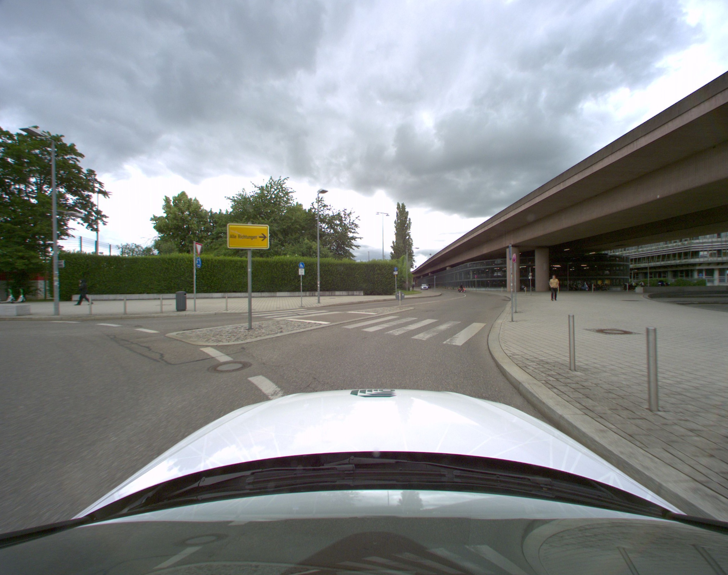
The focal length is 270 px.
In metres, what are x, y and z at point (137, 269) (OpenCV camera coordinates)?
(-20.20, -1.43, 23.75)

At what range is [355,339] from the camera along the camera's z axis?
768 centimetres

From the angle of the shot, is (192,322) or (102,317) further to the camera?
(102,317)

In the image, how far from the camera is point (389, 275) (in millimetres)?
31706

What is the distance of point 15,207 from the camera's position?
20877 millimetres

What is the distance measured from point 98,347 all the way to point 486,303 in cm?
2005

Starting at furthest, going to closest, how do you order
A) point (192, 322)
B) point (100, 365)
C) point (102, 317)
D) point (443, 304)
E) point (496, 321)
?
point (443, 304) → point (102, 317) → point (192, 322) → point (496, 321) → point (100, 365)

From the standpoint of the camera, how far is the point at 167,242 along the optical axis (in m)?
35.2

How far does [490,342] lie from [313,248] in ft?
83.9

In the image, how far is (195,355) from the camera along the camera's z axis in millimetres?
5945

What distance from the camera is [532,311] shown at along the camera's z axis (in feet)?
44.6

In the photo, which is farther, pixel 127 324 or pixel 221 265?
pixel 221 265

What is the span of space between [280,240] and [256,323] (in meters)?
24.6

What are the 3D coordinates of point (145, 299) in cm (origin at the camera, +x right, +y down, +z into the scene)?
(-1976, 121, 2411)

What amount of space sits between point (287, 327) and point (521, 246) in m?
48.4

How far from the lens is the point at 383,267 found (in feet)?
103

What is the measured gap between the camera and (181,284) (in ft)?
81.5

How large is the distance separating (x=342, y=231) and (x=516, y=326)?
81.8 feet

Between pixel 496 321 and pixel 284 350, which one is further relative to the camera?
pixel 496 321

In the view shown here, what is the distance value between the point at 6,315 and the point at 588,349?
23.3 metres

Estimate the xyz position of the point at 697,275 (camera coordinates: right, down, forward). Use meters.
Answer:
(76.54, -2.48, 63.48)

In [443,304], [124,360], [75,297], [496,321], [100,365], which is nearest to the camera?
[100,365]

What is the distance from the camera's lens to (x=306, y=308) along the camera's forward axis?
17.7 metres
